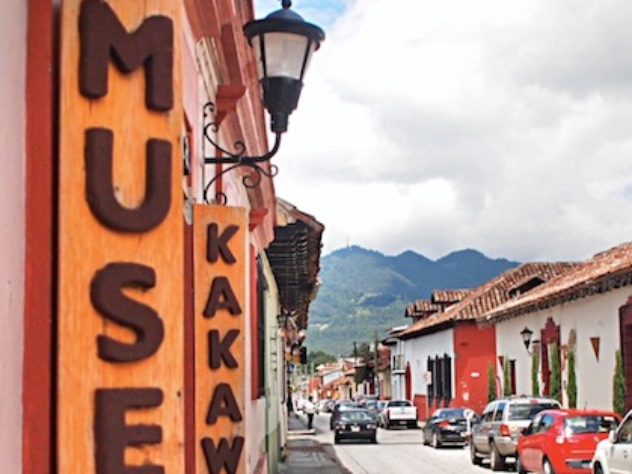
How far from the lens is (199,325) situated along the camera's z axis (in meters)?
5.02

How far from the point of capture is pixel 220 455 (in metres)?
4.78

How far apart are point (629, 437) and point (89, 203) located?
1.50 meters

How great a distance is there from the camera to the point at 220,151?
641 cm

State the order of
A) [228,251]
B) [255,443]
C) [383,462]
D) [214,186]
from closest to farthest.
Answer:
1. [228,251]
2. [214,186]
3. [255,443]
4. [383,462]

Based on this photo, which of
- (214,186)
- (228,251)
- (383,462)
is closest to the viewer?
(228,251)

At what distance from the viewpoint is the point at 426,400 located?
136 ft

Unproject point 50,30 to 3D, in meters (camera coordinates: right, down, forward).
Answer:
(-0.73, -0.56, 2.58)

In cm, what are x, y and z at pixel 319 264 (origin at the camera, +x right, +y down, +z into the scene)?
(5, 51, 1686)

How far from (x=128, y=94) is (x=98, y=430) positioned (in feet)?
3.08

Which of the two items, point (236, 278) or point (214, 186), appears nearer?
point (236, 278)

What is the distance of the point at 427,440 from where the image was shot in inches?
1214

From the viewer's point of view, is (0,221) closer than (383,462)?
Yes

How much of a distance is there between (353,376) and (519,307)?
7705cm

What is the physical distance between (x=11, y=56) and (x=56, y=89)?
15 centimetres

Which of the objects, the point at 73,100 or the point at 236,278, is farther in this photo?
the point at 236,278

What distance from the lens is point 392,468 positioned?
2174 centimetres

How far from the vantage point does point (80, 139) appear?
8.34 feet

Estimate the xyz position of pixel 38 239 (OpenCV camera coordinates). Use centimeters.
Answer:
(-76, 1, 253)

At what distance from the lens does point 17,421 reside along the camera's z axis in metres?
2.45

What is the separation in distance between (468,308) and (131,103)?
1677 centimetres

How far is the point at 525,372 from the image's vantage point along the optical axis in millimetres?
2350

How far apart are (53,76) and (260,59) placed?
299cm
